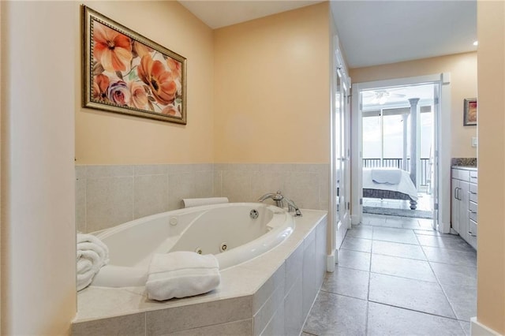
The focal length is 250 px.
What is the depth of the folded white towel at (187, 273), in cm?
81.3
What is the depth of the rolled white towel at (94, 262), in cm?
92.8
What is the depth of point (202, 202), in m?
2.172
